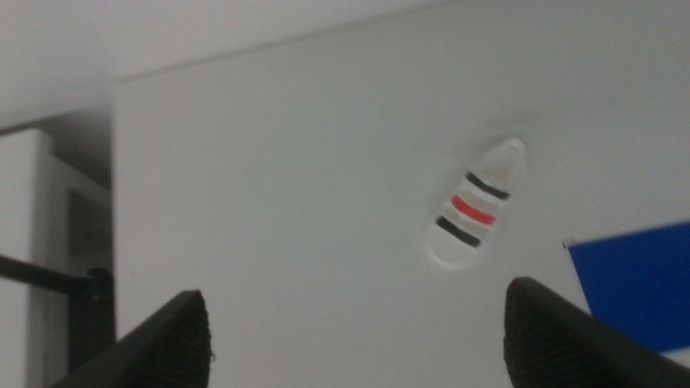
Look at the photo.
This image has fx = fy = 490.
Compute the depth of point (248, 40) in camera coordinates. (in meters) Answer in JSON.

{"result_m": 0.529}

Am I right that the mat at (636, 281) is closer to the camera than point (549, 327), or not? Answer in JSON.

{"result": false}

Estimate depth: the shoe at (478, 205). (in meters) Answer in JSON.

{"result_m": 0.428}

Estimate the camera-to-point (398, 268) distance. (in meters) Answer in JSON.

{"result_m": 0.427}

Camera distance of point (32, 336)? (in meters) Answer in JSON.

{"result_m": 0.459}

